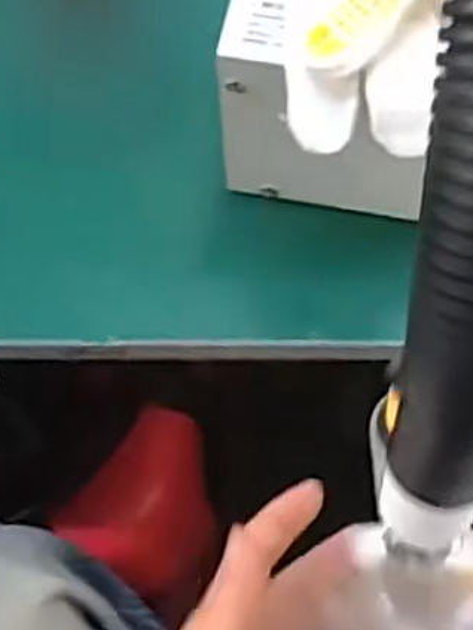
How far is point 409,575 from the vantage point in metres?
0.345

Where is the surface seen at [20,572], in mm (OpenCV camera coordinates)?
(-99, 118, 433)

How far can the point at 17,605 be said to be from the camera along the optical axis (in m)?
0.417

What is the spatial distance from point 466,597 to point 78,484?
1.183 ft

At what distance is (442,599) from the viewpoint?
0.341 meters

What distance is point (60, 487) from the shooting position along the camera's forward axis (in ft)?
2.093

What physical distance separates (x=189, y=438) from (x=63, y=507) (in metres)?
0.108

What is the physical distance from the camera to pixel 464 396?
7.85 inches

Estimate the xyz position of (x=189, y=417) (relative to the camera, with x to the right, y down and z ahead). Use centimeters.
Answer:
(-3.4, 7.5, 68.7)

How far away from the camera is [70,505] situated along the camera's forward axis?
2.104ft

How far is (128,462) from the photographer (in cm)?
66.4

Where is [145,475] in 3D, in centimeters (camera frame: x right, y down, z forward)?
(-6.6, 11.6, 68.0)

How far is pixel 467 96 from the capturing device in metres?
0.161

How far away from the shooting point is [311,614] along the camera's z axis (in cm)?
39.6
